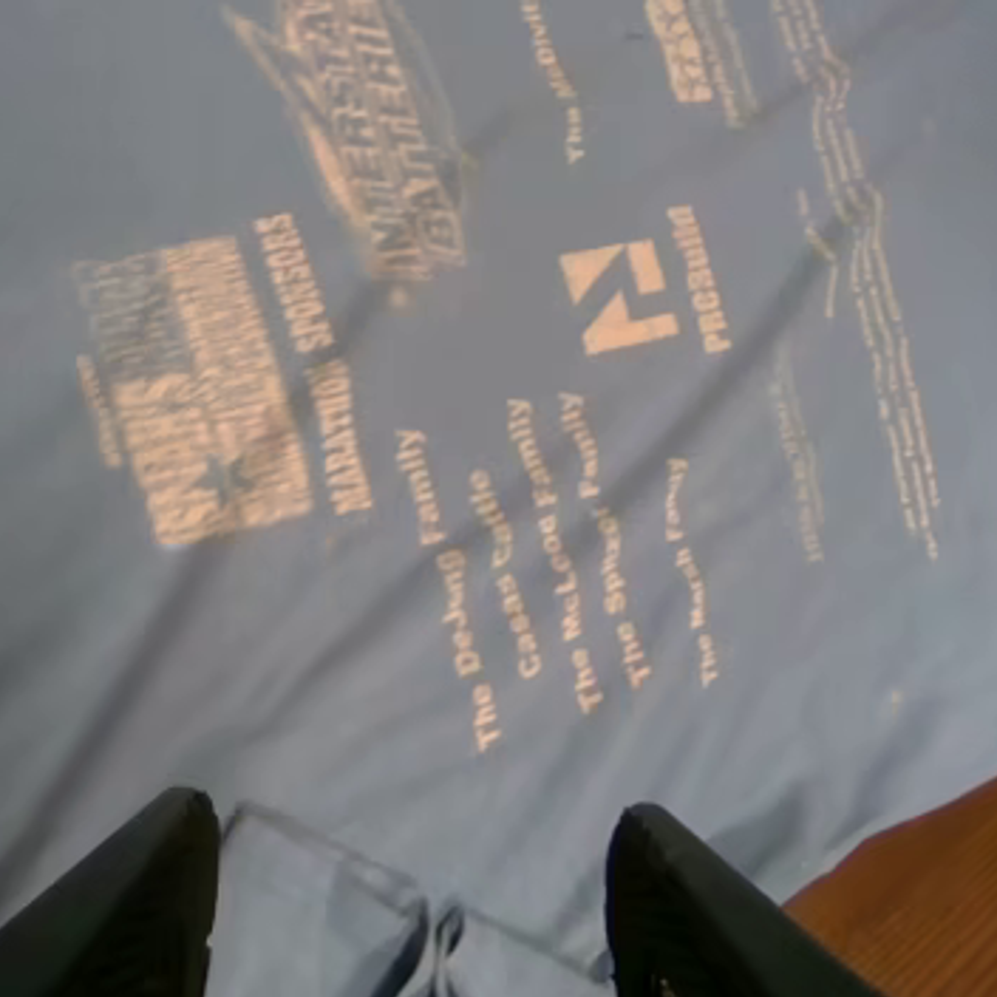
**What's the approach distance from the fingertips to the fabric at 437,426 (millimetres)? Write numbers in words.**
Two hundred thirteen millimetres

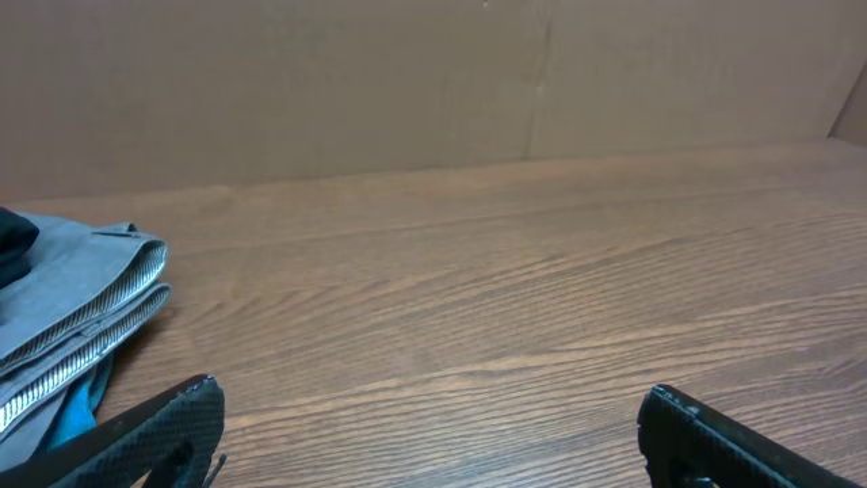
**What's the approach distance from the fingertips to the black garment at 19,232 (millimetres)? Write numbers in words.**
One hundred eighty-four millimetres

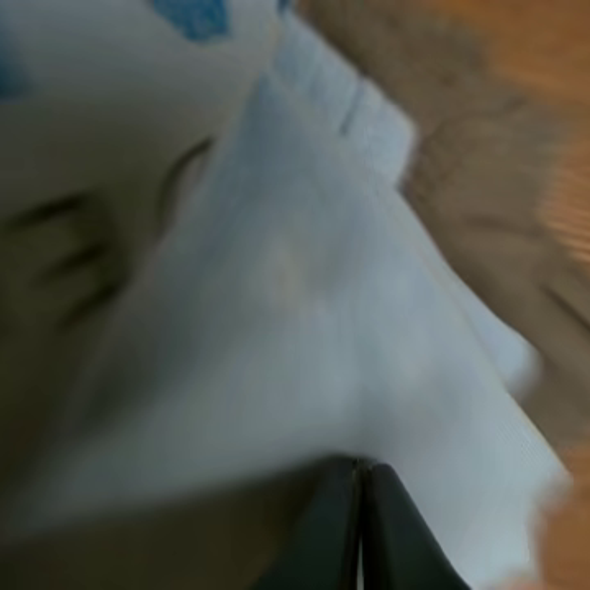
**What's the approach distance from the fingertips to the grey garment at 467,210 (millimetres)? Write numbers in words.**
One hundred forty-seven millimetres

